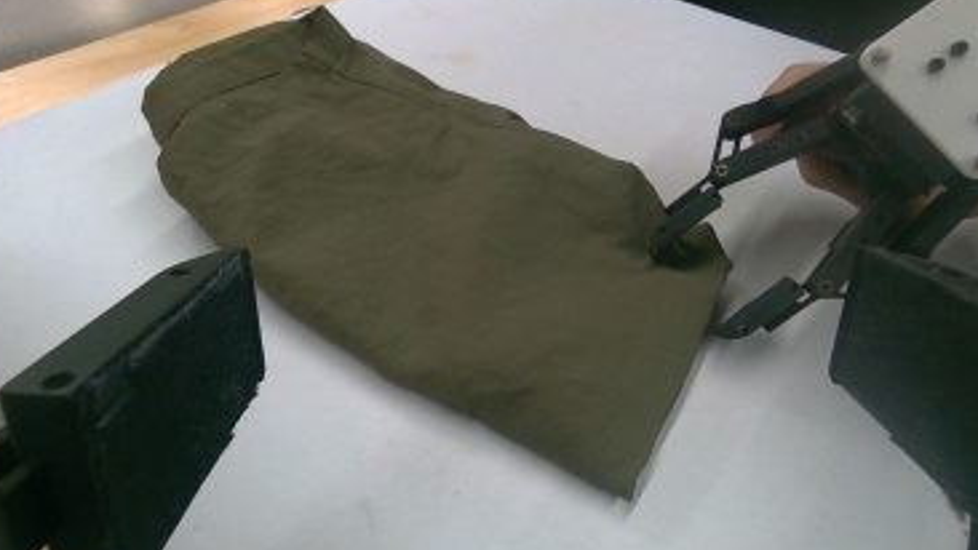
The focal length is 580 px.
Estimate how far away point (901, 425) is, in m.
0.079
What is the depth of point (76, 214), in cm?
29.2
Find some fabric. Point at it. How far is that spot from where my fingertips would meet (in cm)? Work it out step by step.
Where the fingertips would meet: pixel (535, 269), depth ≈ 11.2 cm
Fabric: pixel (442, 230), depth ≈ 26.1 cm
Forward = object depth − fingertip depth = 26.1 − 11.2 = 14.9 cm
Right of the fingertips ≈ -2.9 cm
Down from the fingertips ≈ -1.5 cm
Distance = √(forward² + right² + down²) = √(14.9² + (-2.9)² + (-1.5)²) = 15.3 cm
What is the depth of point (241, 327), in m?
0.084
